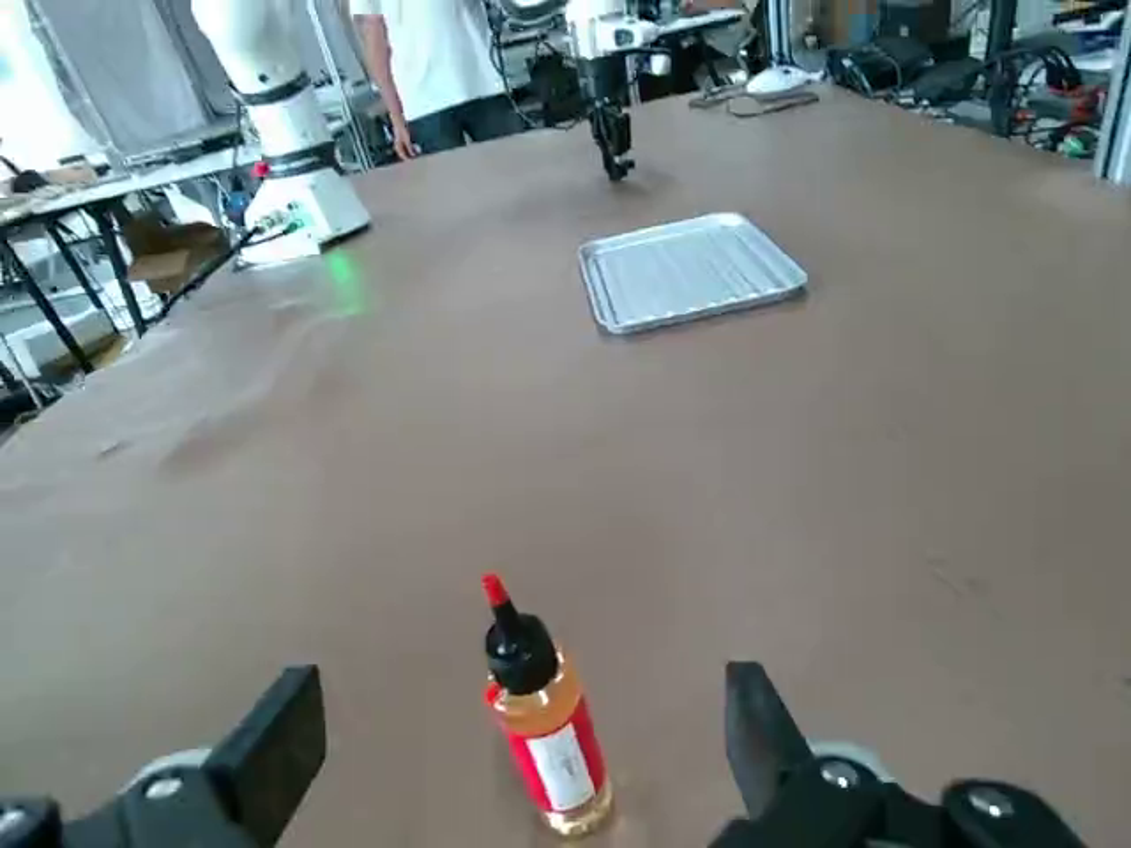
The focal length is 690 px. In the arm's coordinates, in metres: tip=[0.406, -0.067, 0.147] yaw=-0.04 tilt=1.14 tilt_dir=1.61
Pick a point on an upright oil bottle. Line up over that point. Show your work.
Upright oil bottle: pixel (546, 721)
Where the gripper would land: below the picture
Gap right in the picture: about -0.014 m
Gap up in the picture: about 0.037 m
Picture right, in the arm's axes = (cos(yaw), sin(yaw)) = (cos(-0.04), sin(-0.04)) = (0.999, -0.040)
Picture up, in the arm's axes = (-sin(yaw), cos(yaw)) = (0.040, 0.999)
Move = gap right * picture right + gap up * picture up = -0.014 * (0.999, -0.040) + 0.037 * (0.040, 0.999) = (-0.013, 0.038) m
Goal = tip + move = (0.406, -0.067) + (-0.013, 0.038) = (0.393, -0.029) m
Distance to move = sqrt((-0.013)^2 + 0.038^2) = 0.040 m
Lined up before the move (within 0.02 m)? 0.040 >= 0.02, so no
